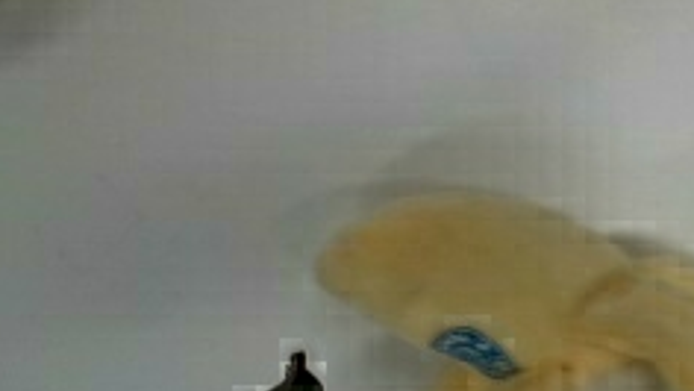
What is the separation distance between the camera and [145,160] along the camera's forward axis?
0.236 meters

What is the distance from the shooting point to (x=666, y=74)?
23.5 cm

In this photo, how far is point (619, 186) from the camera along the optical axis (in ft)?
0.758

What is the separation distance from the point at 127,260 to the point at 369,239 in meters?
0.062

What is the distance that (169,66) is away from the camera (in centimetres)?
23.9

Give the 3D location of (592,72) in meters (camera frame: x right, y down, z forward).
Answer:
(0.063, -0.032, 0.235)

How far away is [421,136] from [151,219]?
0.073 metres

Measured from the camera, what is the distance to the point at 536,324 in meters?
0.216

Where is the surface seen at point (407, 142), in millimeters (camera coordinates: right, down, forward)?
(16, -14, 235)

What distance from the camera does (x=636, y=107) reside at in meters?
0.234

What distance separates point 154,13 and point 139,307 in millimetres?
77

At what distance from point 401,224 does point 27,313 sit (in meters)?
0.097

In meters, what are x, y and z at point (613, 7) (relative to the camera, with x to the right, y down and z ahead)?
(0.069, -0.049, 0.237)

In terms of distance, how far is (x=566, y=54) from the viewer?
23.6 cm

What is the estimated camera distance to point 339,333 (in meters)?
0.229

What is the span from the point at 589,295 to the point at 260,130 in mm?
92

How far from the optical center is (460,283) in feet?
0.719
